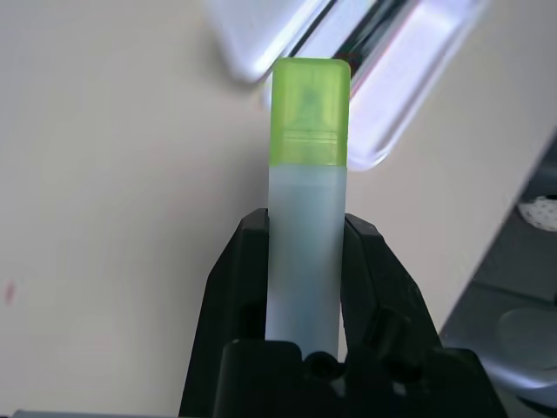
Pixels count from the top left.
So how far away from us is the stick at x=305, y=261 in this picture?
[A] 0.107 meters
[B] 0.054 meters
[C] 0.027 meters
A
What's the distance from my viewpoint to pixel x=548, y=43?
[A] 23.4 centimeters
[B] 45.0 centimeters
A
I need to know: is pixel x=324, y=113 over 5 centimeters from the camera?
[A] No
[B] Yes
B
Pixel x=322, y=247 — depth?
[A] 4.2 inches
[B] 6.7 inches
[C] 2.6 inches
A
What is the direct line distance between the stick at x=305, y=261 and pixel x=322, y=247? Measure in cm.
0.7 centimeters
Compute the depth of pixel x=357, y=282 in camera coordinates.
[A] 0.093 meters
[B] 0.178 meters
A
